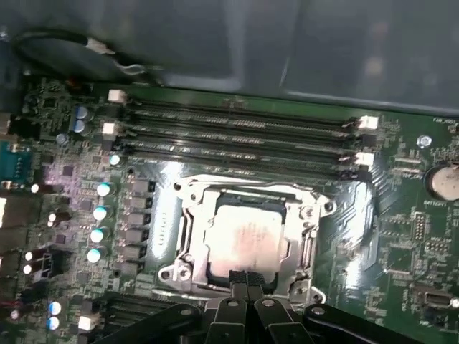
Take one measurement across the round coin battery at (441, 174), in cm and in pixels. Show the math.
True span ≈ 2.2 cm
Endpoints: (441, 162), (441, 199)
Span in pixels = 199 - 162 = 37 px
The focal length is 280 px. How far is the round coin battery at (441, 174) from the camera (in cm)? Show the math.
Distance = focal length * true span / span in pixels = 280 * 2.2 / 37 = 16.6 cm
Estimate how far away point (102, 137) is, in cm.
18.9
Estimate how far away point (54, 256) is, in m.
0.182
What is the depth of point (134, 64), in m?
0.164
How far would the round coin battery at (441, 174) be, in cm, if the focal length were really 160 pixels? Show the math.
Distance = focal length * true span / span in pixels = 160 * 2.2 / 37 = 9.5 cm
